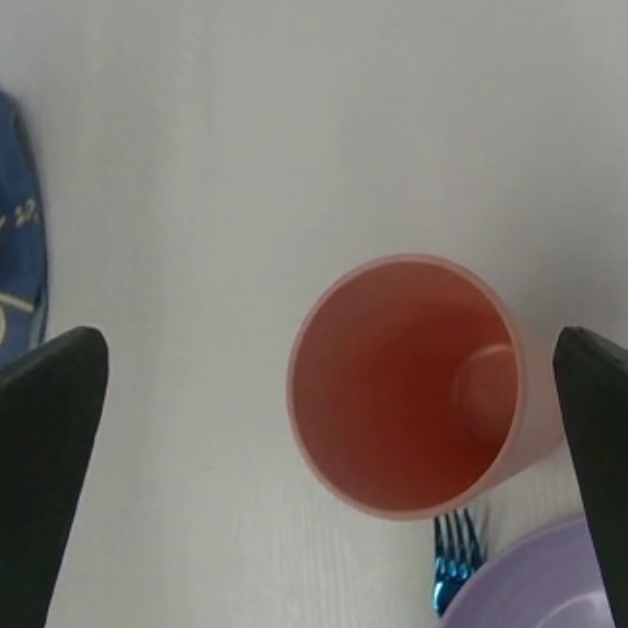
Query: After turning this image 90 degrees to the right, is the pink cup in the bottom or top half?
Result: Bottom
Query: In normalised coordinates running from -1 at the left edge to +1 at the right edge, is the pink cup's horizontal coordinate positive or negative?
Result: Positive
